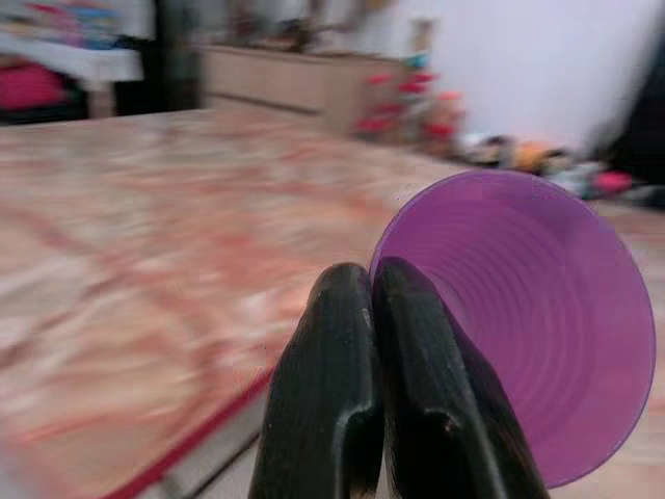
Taking the purple cup seen at [540, 313] as the reference, the surface at [79, 140] is farther away by 26.6 inches.
The distance from the camera to the surface at [149, 227] is 17.7 inches.
The camera sees the surface at [128, 461] at a depth of 8.5 inches.
Given the surface at [20, 271] and the surface at [536, 261], the farther one from the lens is the surface at [20, 271].
The distance between the lens and the surface at [159, 314] is 12.6 inches.
